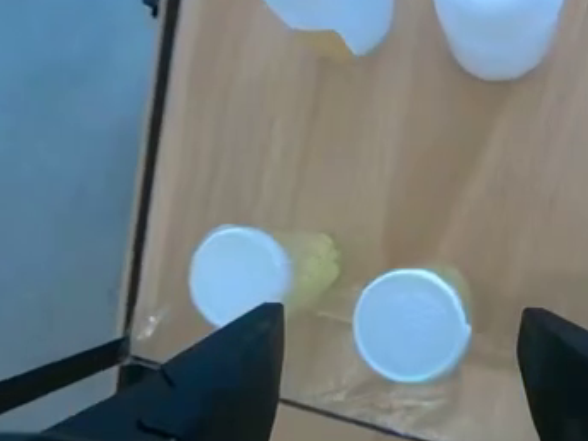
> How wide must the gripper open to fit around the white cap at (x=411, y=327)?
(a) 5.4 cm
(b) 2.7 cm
b
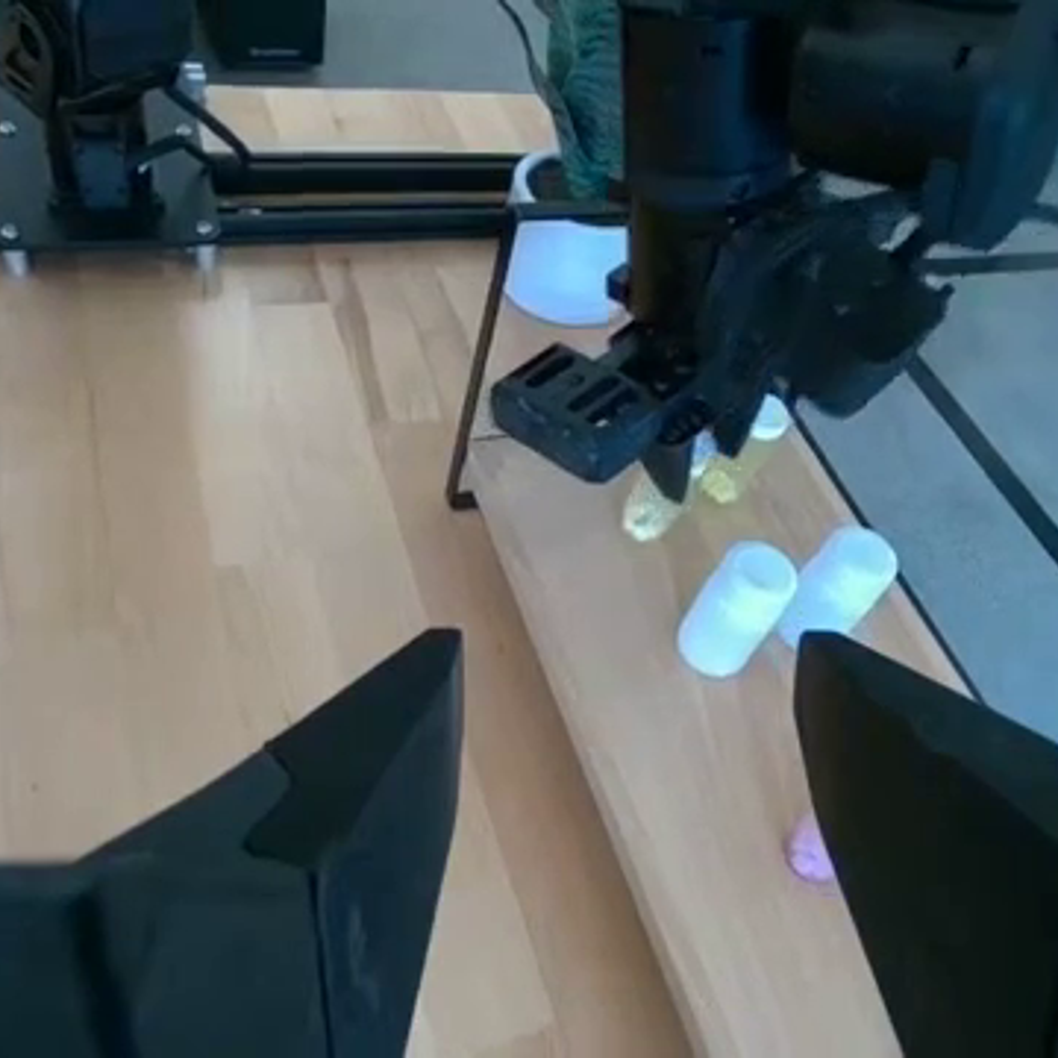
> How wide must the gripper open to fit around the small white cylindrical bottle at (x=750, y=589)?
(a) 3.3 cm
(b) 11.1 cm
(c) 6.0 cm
a
